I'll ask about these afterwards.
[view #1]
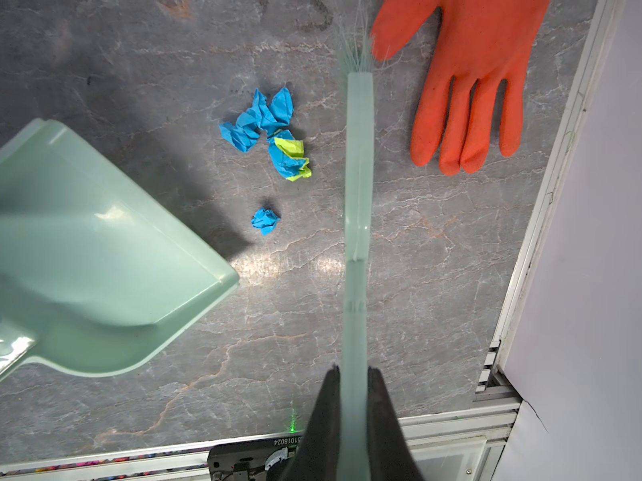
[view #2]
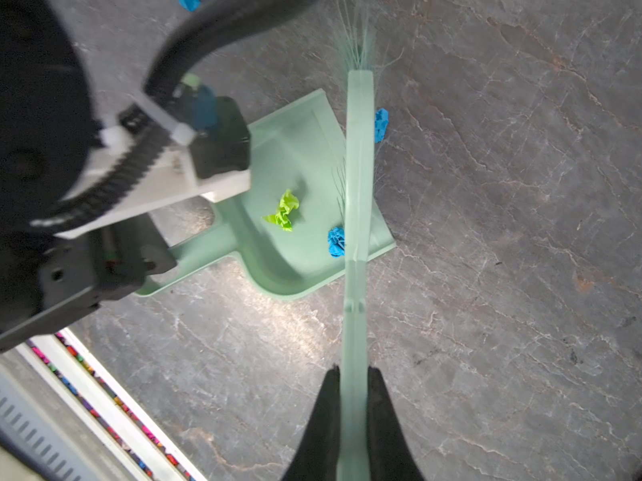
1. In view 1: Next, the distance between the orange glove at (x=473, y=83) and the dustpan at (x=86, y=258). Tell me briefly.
Estimated: 12.4 in.
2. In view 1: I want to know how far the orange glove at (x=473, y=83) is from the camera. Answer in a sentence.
The depth is 7.3 in.
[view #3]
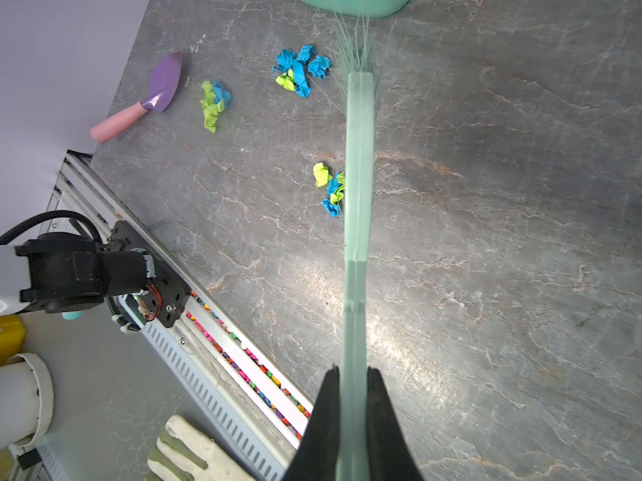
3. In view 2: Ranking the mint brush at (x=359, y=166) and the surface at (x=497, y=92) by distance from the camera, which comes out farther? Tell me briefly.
The surface at (x=497, y=92), I'd say.
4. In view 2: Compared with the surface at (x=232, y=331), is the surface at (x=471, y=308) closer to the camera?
yes
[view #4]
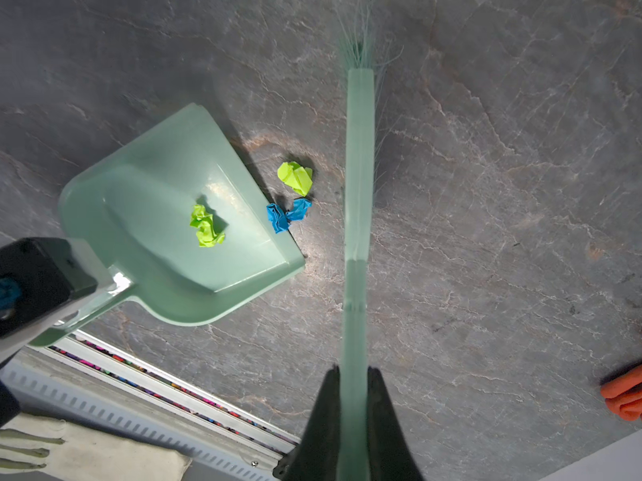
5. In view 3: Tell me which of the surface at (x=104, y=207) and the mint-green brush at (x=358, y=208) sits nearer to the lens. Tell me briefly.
the mint-green brush at (x=358, y=208)
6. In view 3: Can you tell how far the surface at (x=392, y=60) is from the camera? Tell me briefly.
Approximately 11.6 in.
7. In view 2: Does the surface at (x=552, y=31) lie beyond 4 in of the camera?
yes
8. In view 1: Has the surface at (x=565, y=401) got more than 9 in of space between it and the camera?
yes
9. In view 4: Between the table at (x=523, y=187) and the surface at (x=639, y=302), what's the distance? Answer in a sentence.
It comes to 7.6 in.
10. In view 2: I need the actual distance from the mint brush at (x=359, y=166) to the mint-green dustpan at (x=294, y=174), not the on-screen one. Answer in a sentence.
That's roughly 6.8 in.
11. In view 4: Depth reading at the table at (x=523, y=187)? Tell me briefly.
Close to 8.2 in.
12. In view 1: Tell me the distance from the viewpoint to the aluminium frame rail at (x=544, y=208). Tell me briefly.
Roughly 10.3 in from the viewpoint.
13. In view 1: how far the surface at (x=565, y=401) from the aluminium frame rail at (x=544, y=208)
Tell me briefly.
About 9.1 in apart.
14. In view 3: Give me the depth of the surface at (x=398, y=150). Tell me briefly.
Around 11.5 in.
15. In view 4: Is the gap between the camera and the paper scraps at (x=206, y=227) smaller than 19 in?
yes
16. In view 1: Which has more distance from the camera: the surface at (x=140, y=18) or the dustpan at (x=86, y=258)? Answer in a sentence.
It would be the dustpan at (x=86, y=258).
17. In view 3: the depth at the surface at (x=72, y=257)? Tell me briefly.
Maybe 14.0 in.
